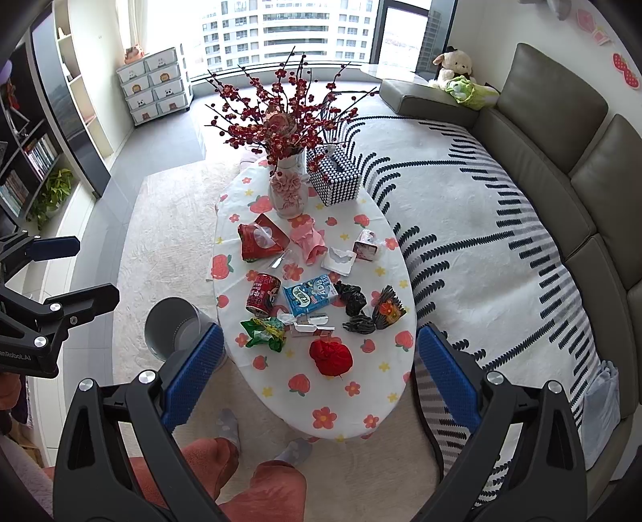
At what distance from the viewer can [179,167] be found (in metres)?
1.461

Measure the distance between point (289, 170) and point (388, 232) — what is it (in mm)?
351

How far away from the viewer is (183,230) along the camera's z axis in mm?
1186

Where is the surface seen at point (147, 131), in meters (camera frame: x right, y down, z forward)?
(-1.743, -1.279, 1.799)

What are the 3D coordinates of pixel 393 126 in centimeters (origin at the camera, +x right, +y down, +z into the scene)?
(34.3, -62.3, 101.6)

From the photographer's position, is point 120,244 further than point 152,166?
No

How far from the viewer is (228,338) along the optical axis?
555mm

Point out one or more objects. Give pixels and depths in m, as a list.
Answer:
- grey bin (177, 327): 0.874 m
- dotted tissue box (333, 179): 0.691 m
- red can (263, 294): 0.552 m
- blue carton (310, 294): 0.582 m
- oval table (345, 421): 0.470 m
- red bag (260, 241): 0.637 m

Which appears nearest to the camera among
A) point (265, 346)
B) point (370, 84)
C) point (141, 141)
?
point (265, 346)

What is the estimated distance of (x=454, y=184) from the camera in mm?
822

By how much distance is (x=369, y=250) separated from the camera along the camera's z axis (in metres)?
0.652

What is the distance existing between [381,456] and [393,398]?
1.600 ft

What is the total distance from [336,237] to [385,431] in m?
0.758

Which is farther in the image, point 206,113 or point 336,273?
point 206,113

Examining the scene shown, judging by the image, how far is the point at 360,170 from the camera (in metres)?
0.973

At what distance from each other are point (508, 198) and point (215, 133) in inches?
80.86

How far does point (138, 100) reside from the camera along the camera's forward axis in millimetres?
1590

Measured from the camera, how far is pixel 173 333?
85.4 cm
